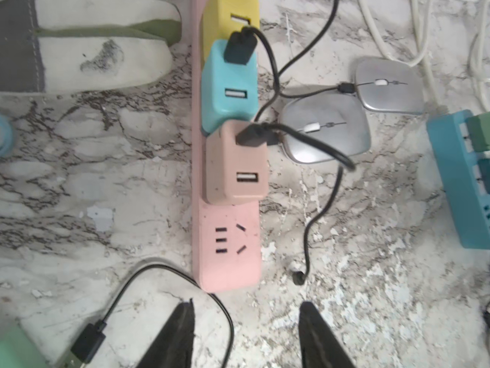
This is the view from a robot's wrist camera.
Carrying the blue power strip at (464, 179) to the pink power strip at (226, 247) means a horizontal move to the left in the frame.
The vertical direction in the picture that takes the blue power strip at (464, 179) to the pink power strip at (226, 247) is down.
toward the pink power strip at (226, 247), the camera-relative depth direction for the blue power strip at (464, 179): closer
